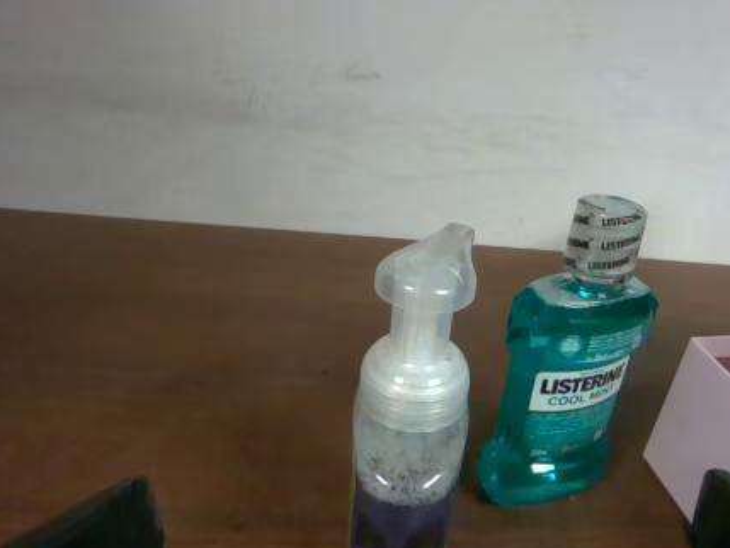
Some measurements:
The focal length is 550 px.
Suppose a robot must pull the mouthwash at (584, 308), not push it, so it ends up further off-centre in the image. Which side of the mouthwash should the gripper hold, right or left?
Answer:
right
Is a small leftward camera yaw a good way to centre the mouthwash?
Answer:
no
